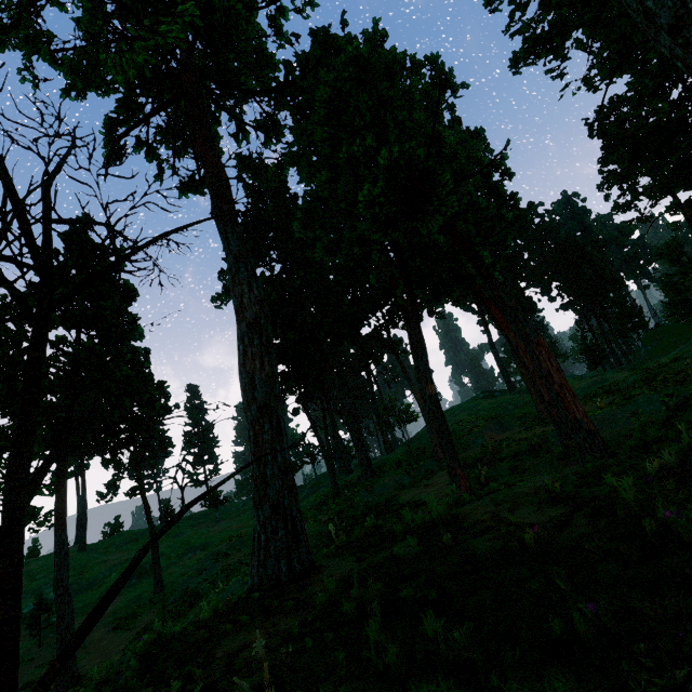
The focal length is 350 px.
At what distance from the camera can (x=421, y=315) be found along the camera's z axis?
45312mm

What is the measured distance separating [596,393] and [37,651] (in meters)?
48.2

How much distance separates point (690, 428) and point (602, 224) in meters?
89.6

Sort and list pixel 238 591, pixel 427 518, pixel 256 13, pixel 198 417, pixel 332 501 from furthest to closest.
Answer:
pixel 198 417 > pixel 332 501 > pixel 256 13 > pixel 238 591 > pixel 427 518

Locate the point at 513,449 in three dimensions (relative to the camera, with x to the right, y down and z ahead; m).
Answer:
(9.11, 5.63, 18.88)

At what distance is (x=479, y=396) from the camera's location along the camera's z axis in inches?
2007

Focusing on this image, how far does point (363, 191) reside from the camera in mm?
10047

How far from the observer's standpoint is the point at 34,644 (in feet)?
88.0

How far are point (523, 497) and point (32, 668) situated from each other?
33.9 metres

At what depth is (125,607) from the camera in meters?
29.6

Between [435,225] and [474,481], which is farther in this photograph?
[474,481]

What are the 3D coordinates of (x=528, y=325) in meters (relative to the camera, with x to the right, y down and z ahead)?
(5.84, -0.64, 11.09)

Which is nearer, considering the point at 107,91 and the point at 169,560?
the point at 107,91

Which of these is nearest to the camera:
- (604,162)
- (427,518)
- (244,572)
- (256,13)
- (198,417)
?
(427,518)

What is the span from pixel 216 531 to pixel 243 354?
45.0 meters

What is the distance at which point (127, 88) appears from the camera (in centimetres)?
1817

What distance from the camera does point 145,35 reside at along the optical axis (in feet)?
33.4

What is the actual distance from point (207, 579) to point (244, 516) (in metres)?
28.3

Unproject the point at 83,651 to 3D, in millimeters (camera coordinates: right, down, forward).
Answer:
(-17607, 20512, 23234)

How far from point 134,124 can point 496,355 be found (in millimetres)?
47097

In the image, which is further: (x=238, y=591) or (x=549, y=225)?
(x=549, y=225)

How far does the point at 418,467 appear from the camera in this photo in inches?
901

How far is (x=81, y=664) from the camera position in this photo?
2120 centimetres
